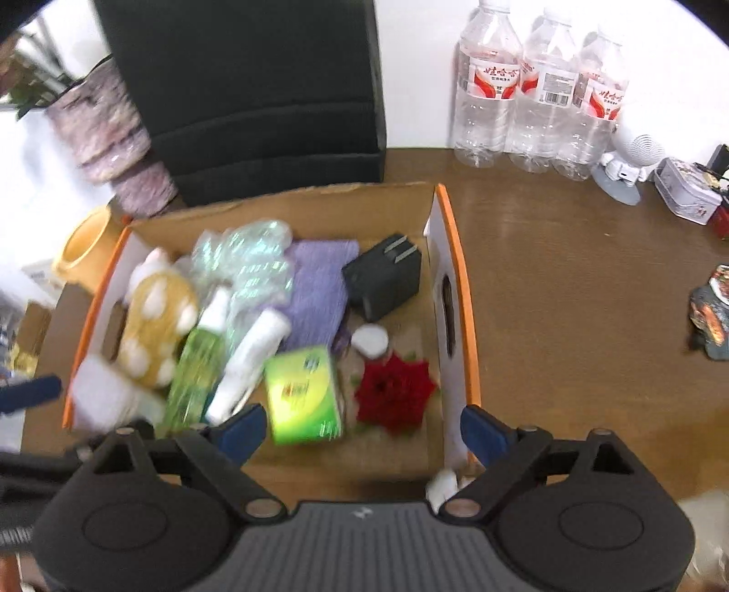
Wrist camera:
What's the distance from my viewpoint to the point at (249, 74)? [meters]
Its depth is about 0.224 meters.
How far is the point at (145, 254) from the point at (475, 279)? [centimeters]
The distance is about 35.7 centimeters.
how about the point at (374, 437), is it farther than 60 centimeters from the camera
no
